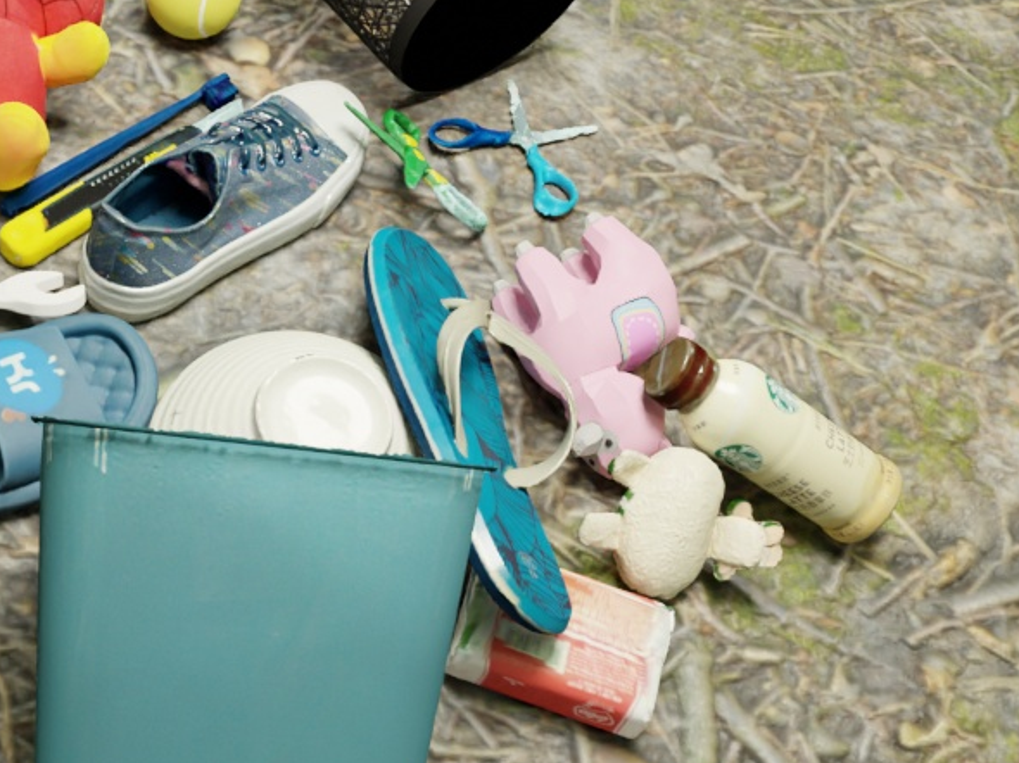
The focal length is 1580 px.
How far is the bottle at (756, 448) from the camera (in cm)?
92.0
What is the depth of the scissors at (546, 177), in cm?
107.6
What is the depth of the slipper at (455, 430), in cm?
87.9
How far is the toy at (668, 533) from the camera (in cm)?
90.1
